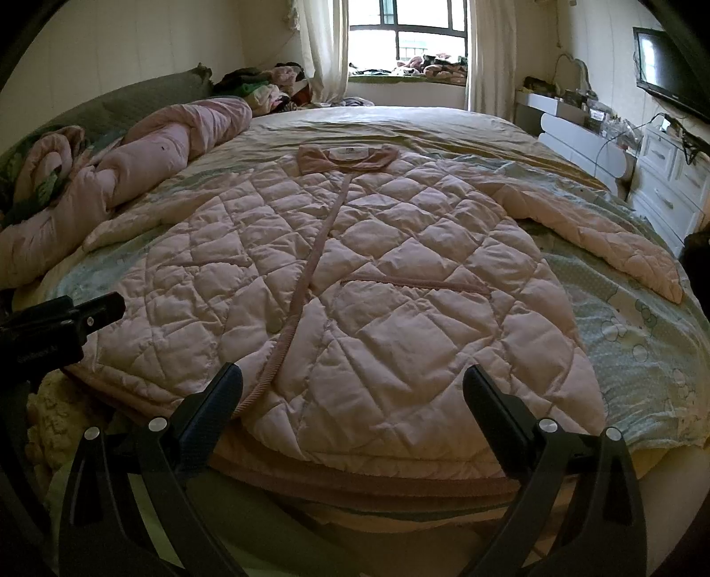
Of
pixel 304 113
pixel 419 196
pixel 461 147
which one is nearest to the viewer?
pixel 419 196

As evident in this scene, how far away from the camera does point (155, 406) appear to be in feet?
0.505

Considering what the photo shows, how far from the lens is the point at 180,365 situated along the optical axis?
0.579ft

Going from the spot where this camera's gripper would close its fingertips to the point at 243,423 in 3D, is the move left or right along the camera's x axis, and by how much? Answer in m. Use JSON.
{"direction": "left", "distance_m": 0.078}

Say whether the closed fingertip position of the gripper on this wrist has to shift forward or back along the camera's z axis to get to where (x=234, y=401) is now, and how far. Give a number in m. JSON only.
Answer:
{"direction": "back", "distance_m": 0.035}

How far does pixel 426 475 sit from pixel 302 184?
482 mm

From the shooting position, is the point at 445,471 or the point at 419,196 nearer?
the point at 445,471

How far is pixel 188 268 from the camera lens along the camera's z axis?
10.68 inches

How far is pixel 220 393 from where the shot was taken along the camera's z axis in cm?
8.7

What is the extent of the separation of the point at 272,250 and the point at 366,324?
152 millimetres

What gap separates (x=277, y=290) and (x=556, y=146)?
226.7 cm

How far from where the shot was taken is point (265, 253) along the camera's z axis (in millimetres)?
290

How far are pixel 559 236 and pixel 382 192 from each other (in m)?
0.296

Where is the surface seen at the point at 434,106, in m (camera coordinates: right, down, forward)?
(0.831, -1.896, 2.232)

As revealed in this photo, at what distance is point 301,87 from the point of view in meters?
1.913

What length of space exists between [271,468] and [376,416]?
82mm

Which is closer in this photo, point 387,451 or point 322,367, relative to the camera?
point 387,451

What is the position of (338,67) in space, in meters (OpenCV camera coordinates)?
(-0.145, -2.128, 1.935)

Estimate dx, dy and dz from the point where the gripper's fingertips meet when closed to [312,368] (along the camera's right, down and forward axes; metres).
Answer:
(-0.030, 0.018, 0.058)

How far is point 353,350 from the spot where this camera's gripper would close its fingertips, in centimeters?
6.2

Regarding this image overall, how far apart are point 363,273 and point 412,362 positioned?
0.112 meters

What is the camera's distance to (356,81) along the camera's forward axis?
218.9 centimetres

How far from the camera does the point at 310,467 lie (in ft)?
0.486

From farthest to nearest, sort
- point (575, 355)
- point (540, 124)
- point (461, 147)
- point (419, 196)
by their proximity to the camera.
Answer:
1. point (540, 124)
2. point (461, 147)
3. point (419, 196)
4. point (575, 355)

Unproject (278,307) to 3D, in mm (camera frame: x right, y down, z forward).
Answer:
(-67, 14, 235)

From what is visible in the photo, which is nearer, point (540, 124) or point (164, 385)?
point (164, 385)

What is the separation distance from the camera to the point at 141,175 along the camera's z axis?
651 millimetres
